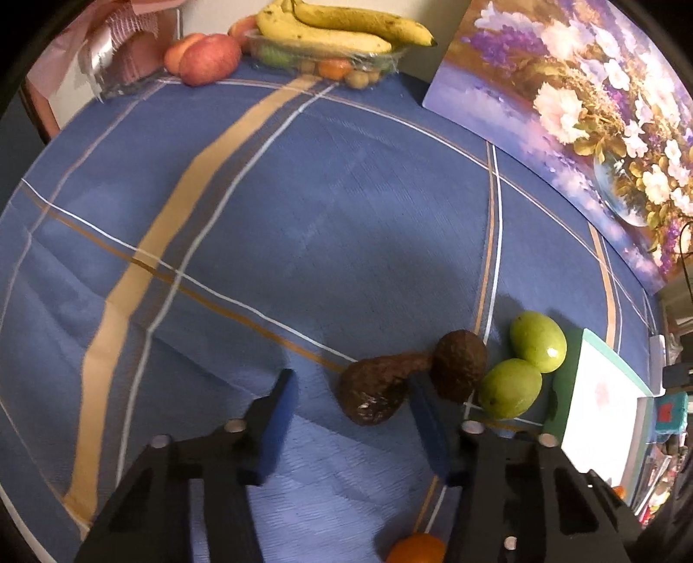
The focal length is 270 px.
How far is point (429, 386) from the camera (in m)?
0.101
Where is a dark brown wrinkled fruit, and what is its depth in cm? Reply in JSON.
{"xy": [371, 389], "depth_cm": 11.7}
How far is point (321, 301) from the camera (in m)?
0.149
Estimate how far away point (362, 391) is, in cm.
11.6
